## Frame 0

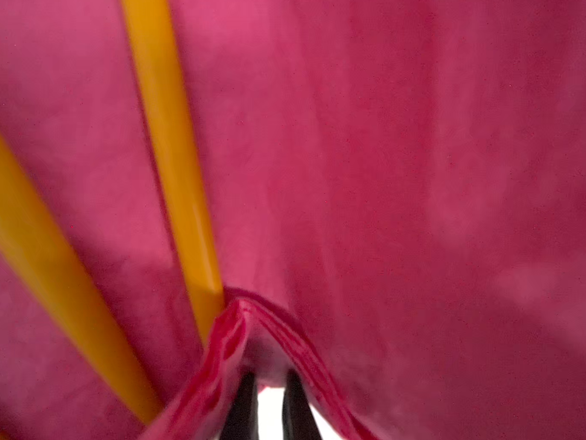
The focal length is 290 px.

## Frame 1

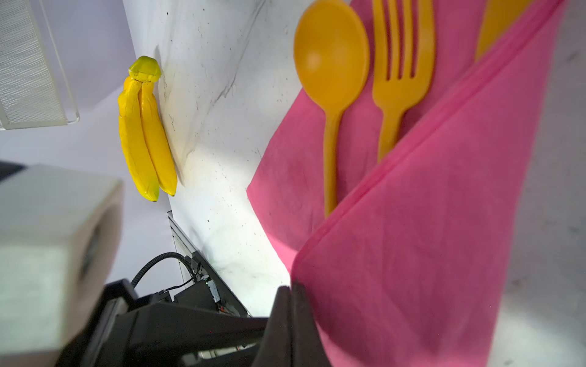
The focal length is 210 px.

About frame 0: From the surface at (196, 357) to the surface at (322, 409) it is 4.4 cm.
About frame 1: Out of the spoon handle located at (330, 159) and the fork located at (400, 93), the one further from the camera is the spoon handle.
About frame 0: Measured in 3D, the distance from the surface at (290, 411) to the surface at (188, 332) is 3.3 cm.
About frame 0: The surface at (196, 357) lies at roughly 7.8 cm from the camera.
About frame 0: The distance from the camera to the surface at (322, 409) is 9.2 cm.
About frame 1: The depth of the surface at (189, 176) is 35.0 cm.
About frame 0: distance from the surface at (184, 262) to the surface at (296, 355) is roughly 4.5 cm
